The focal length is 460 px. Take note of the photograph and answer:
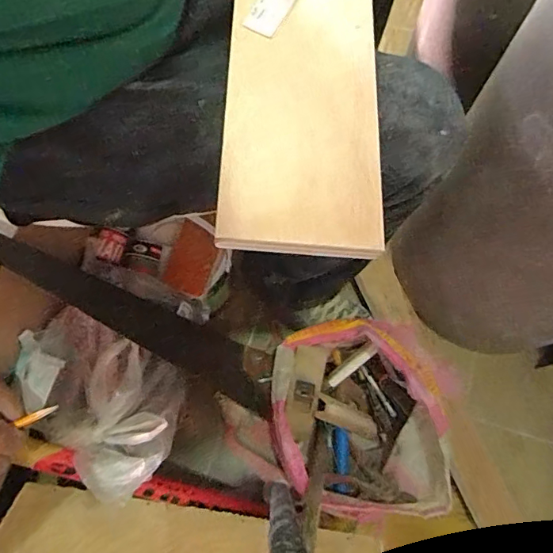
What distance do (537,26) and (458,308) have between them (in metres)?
0.429

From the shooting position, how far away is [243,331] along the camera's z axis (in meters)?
0.852

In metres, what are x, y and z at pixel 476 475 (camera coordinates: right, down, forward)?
(0.345, 0.343, 0.801)

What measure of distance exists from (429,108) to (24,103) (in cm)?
31.8

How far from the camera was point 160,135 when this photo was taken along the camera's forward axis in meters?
0.376

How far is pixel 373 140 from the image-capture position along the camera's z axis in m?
0.358

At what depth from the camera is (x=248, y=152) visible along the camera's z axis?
1.123ft

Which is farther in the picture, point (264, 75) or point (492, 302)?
point (492, 302)

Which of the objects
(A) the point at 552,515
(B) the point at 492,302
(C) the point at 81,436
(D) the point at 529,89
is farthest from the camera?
(A) the point at 552,515

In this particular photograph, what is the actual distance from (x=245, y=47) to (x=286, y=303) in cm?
46.0

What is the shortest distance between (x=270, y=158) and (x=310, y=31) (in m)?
0.129

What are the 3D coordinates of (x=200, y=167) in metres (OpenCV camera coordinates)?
(-0.063, -0.090, 0.385)

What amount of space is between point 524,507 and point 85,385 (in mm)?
735

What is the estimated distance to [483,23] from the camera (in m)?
0.623

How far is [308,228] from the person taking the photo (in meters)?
0.327

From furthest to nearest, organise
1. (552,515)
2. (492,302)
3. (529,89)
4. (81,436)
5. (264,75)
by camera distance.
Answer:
(552,515)
(492,302)
(81,436)
(529,89)
(264,75)

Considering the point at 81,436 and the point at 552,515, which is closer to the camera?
the point at 81,436

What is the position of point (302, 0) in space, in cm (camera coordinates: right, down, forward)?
(2.2, -23.6, 39.8)

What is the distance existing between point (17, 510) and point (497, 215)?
2.248 feet

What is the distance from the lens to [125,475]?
0.515 m

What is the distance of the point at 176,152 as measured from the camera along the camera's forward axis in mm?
381

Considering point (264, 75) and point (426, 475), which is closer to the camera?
point (264, 75)

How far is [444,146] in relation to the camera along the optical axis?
16.05 inches
